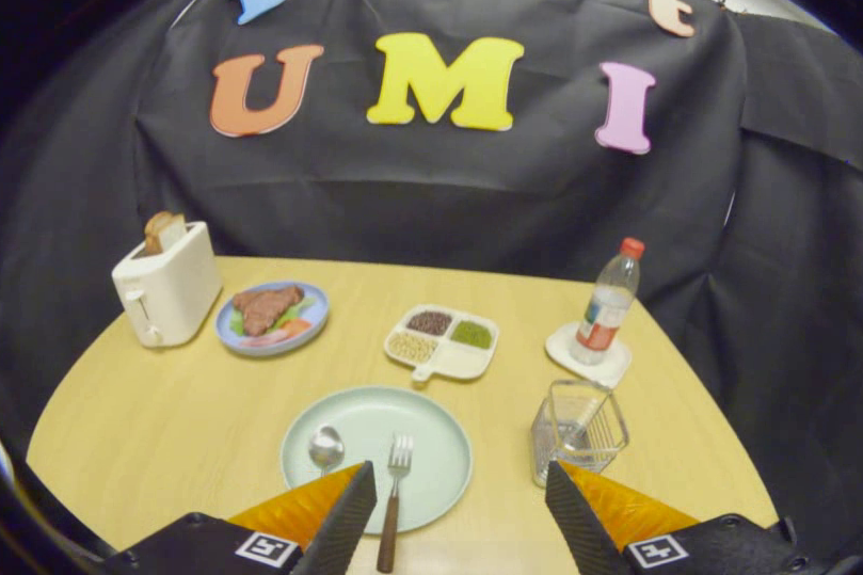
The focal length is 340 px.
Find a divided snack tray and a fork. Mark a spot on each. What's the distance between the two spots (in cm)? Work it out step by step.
Divided snack tray: at (443, 342), depth ≈ 52.2 cm
Fork: at (392, 499), depth ≈ 28.3 cm
Difference in the image plane ≈ 16.2 cm
Depth difference = 52.2 - 28.3 = 23.9 cm
Total distance = √(difference in the image plane² + depth difference²) = √(16.2² + 23.9²) = 28.9 cm
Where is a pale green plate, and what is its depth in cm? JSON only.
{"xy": [437, 438], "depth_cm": 36.8}
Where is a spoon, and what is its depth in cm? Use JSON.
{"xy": [326, 448], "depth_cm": 32.1}
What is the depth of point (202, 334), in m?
0.450
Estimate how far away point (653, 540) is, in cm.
6.5
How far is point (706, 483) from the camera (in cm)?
31.0
